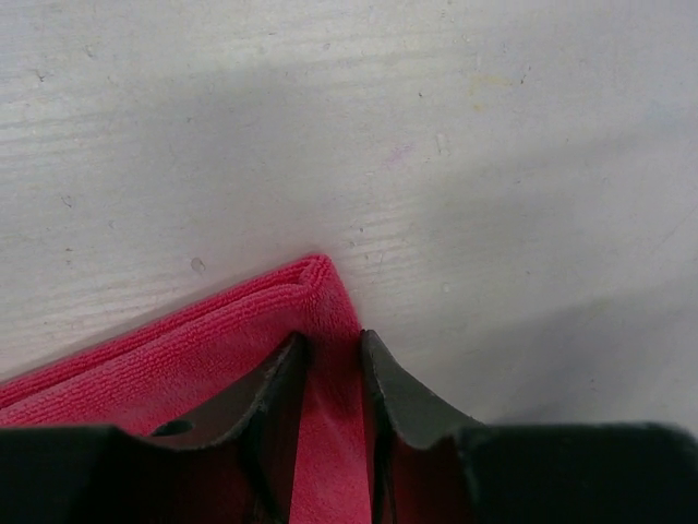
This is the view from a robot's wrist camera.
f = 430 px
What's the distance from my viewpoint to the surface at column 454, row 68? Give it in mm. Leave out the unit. 134
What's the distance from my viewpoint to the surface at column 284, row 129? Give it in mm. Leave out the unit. 130
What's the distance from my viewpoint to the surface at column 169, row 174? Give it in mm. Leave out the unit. 128
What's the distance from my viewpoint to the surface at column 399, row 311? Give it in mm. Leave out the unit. 158
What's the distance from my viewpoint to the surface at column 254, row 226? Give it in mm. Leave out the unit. 138
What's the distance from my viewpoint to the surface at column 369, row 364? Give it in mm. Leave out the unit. 111
